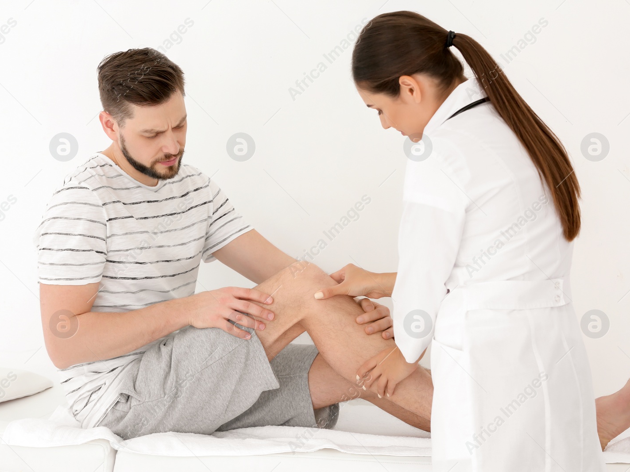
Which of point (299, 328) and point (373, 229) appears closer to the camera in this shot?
point (299, 328)

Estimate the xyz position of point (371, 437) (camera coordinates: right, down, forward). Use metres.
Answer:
(0.14, 0.51, 1.46)

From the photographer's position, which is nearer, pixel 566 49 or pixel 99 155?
pixel 99 155

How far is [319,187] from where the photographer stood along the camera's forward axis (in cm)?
228

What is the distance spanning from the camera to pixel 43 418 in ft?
5.29

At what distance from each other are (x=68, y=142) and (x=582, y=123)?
6.58ft

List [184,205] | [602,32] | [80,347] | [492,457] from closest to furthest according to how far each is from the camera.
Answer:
[492,457], [80,347], [184,205], [602,32]

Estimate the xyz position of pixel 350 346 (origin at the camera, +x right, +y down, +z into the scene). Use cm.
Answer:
(9, 27, 139)

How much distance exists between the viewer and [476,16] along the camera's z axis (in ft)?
6.95

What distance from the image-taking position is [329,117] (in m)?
2.23

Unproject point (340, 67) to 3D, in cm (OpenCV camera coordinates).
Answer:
(10, -65, 221)

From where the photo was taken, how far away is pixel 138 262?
5.12 feet

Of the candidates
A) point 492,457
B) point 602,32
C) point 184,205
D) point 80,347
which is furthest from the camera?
point 602,32

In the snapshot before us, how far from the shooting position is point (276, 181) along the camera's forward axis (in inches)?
90.2

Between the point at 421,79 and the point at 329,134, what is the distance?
1.07m

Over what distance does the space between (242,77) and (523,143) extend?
139 centimetres

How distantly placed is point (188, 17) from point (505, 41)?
120 centimetres

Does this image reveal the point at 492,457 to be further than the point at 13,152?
No

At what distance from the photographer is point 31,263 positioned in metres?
2.46

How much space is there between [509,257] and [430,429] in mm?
618

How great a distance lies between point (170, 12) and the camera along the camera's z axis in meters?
2.26

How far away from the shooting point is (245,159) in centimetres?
229

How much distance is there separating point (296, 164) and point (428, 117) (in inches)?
42.9
